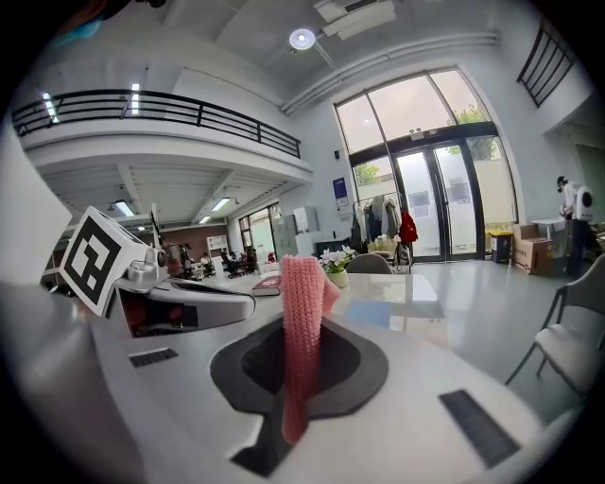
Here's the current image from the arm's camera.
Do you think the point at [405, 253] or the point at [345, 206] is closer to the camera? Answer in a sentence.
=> Of the point at [405, 253] and the point at [345, 206], the shallower in depth is the point at [405, 253].
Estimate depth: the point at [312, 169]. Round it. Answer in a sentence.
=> The camera is separated from the point at [312, 169] by 363 cm.
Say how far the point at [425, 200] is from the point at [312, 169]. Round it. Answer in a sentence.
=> A straight line from the point at [425, 200] to the point at [312, 169] would be 285 cm long.
